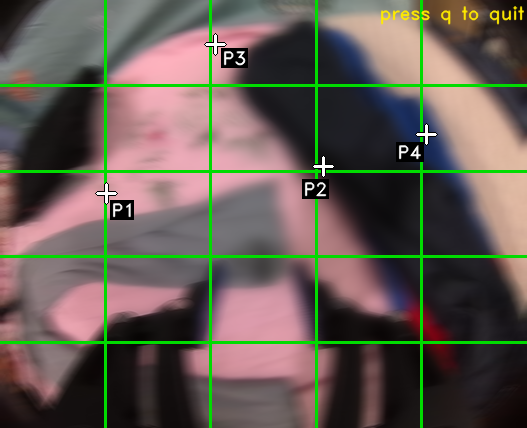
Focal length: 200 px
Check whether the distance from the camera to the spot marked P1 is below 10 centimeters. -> no
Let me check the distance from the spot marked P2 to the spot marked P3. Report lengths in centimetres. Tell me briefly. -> Estimated: 32 centimeters.
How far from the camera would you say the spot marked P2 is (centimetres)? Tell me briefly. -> 19 centimeters, roughly.
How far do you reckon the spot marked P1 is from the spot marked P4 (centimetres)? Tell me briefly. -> Just about 40 centimeters.
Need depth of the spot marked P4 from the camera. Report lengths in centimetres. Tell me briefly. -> It's roughly 16 centimeters from the lens.
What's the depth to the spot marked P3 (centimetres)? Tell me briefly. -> 27 centimeters, roughly.
